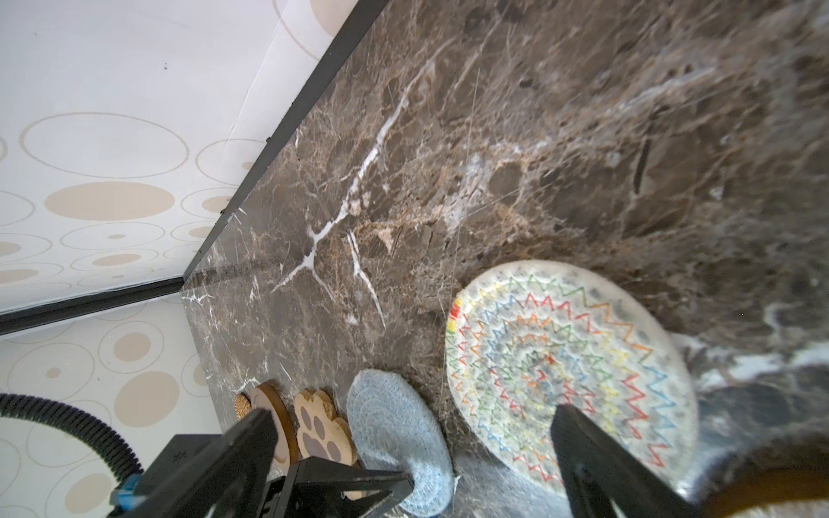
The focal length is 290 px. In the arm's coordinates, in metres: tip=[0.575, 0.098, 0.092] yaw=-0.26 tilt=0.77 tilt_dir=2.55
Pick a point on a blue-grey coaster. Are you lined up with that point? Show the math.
Blue-grey coaster: pixel (395, 430)
Going straight down, the gripper lands at: (502, 340)
Error right in the picture ≈ -0.075 m
Error up in the picture ≈ -0.093 m
Picture right, in the arm's axes = (cos(yaw), sin(yaw)) = (cos(-0.26), sin(-0.26)) = (0.966, -0.257)
Picture up, in the arm's axes = (-sin(yaw), cos(yaw)) = (0.257, 0.966)
Move = error right * picture right + error up * picture up = -0.075 * (0.966, -0.257) + (-0.093) * (0.257, 0.966) = (-0.096, -0.071) m
Goal = tip + move = (0.575, 0.098) + (-0.096, -0.071) = (0.479, 0.027) m
Length of the move = sqrt((-0.096)^2 + (-0.071)^2) = 0.119 m
Lined up (within 0.02 m)? 0.119 >= 0.02, so no
